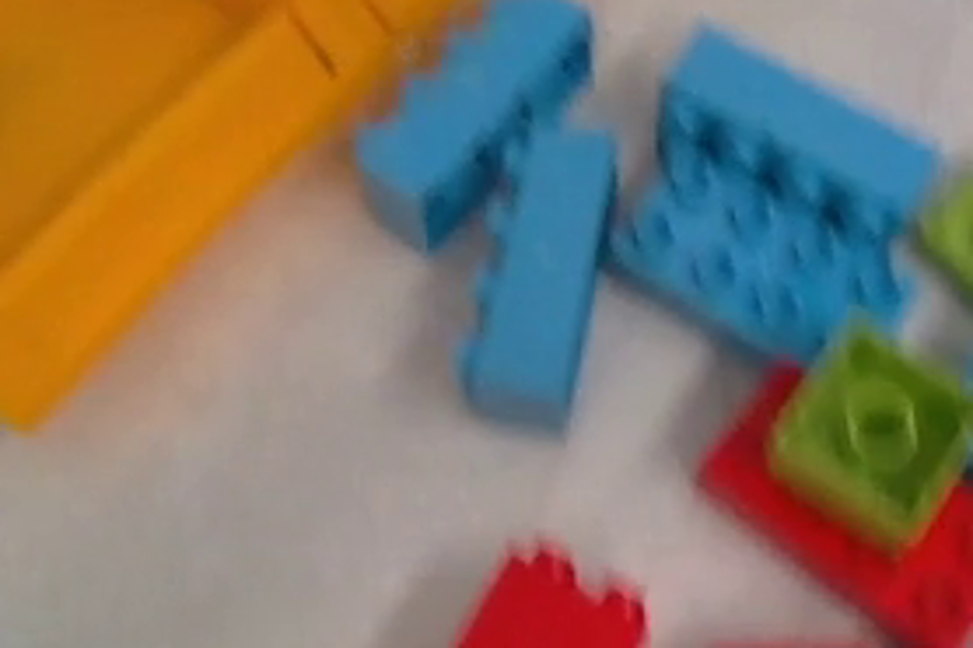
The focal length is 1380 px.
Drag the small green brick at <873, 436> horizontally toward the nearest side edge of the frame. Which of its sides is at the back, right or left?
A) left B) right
A
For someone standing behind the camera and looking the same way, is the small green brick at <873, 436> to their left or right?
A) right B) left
A
